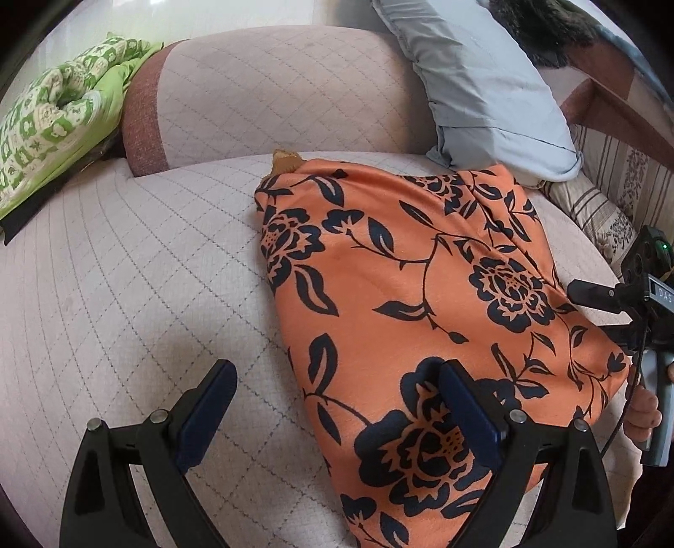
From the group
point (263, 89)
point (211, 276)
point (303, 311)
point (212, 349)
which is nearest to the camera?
point (303, 311)

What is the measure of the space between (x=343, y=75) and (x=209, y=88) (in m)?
0.193

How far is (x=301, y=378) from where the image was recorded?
0.119 metres

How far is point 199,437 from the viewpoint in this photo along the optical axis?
6.9 cm

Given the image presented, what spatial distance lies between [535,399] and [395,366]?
0.267ft

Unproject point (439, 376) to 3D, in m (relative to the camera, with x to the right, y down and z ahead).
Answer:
(0.046, 0.038, 0.104)

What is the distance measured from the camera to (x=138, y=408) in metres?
0.121

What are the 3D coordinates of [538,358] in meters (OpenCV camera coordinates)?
(0.122, 0.041, 0.117)

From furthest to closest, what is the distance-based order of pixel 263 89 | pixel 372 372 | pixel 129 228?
pixel 263 89
pixel 129 228
pixel 372 372

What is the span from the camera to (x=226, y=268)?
19.4cm

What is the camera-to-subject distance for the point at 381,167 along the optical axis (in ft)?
1.033

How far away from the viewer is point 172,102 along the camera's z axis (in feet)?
0.796

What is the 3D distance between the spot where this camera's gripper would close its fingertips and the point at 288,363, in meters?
0.043

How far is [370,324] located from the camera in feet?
0.397

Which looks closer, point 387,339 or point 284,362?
point 387,339

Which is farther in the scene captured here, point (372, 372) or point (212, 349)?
point (212, 349)

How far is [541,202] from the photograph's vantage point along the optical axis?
0.338m

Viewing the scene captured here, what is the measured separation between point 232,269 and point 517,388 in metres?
0.209

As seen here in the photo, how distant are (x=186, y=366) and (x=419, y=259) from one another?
0.164 m

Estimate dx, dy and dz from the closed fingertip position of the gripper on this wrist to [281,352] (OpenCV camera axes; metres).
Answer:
(-0.035, 0.005, 0.031)

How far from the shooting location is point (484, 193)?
7.09 inches

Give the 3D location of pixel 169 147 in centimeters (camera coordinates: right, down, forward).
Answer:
(-25.2, -21.5, 28.6)

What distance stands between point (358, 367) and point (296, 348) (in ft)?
0.111

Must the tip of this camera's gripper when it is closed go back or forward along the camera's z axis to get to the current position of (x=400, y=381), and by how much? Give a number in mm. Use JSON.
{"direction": "back", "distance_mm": 26}

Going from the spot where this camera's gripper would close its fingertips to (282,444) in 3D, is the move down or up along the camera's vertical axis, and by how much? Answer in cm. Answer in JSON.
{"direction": "down", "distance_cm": 5.5}

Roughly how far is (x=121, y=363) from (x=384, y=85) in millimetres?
458

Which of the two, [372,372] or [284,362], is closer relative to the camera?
[372,372]
